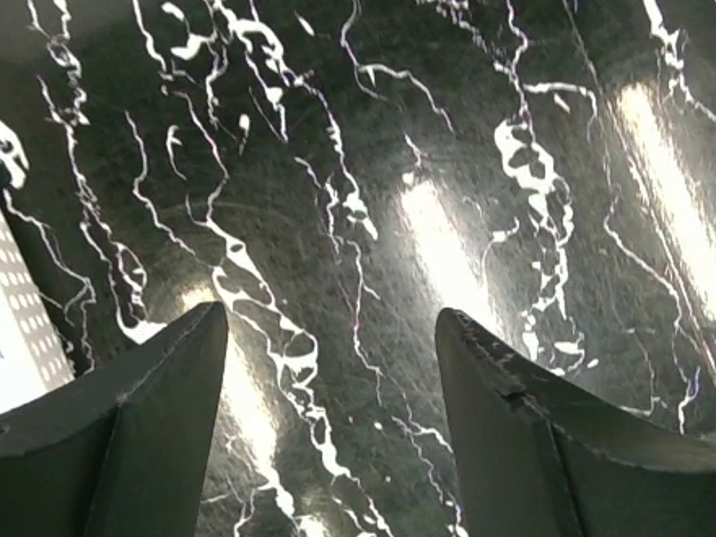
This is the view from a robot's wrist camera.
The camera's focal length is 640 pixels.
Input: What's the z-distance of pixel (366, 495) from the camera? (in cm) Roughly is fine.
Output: Roughly 35 centimetres.
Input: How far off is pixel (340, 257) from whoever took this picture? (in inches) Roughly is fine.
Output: The camera is 13 inches from pixel (340, 257).
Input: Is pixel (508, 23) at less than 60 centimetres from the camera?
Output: yep
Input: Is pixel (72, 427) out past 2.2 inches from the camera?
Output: yep
